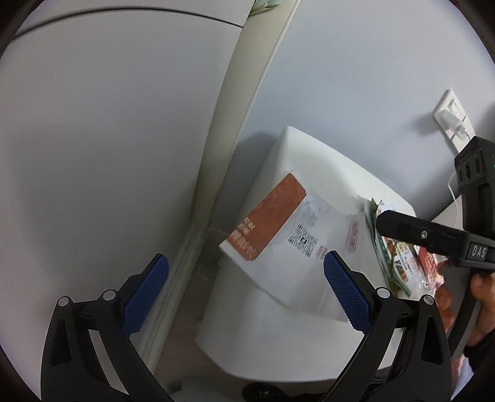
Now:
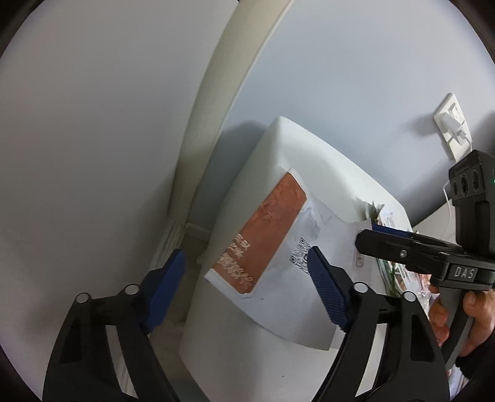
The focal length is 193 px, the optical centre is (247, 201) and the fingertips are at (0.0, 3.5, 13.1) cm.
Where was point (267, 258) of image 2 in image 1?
[269, 237]
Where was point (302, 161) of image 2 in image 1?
[305, 163]
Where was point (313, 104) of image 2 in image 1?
[317, 113]
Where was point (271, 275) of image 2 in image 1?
[272, 250]
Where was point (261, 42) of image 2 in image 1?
[268, 58]
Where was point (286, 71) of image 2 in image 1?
[291, 85]
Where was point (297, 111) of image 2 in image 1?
[303, 120]
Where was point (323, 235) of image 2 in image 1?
[319, 224]
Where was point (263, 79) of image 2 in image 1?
[273, 92]
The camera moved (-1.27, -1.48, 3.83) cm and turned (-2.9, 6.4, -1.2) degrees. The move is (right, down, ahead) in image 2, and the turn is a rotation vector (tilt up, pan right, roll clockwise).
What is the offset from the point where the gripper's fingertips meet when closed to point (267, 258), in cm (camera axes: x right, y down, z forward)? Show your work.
In image 1: (269, 237)
Lens distortion: small
With the camera's turn undone = (269, 237) rotated by (2.9, -6.4, 1.2) degrees = (247, 227)
Parallax in y = 227 − 258 = -31 px
Pixels from centre = 227 − 201 = 26 px
Depth = (focal length × move down − pixels from centre × move ahead) / parallax = (193 × (-1.48) − 26 × 3.83) / (-31) = (-285.64 − 99.58) / (-31) = -385.22 / (-31) = 12.4 cm
Right of the camera = (x − centre x) × depth / focal length = (267 − 247) × 12.4 / 193 = 1.3 cm
Down from the camera = (y − centre y) × depth / focal length = (258 − 201) × 12.4 / 193 = 3.7 cm
Offset = (right, down, depth) − fingertips = (1.3, 3.7, 12.4) − (0.0, 3.5, 13.1) = (1.3, 0.2, -0.7) cm
Between the fingers? yes
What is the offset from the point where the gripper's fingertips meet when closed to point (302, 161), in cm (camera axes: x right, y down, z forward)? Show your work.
In image 1: (305, 163)
Lens distortion: small
With the camera's turn undone = (305, 163) rotated by (2.9, -6.4, 1.2) degrees = (284, 155)
Parallax in x = 284 − 302 = -18 px
Pixels from centre = 284 − 247 = 37 px
Depth = (focal length × move right − pixels from centre × move ahead) / parallax = (193 × (-1.27) − 37 × 3.83) / (-18) = (-245.11 − 141.71) / (-18) = -386.82 / (-18) = 21.5 cm
Right of the camera ≈ 6.5 cm
Down from the camera ≈ -4.7 cm
Offset = (right, down, depth) − fingertips = (6.5, -4.7, 21.5) − (0.0, 3.5, 13.1) = (6.5, -8.2, 8.4) cm
Between the fingers? no
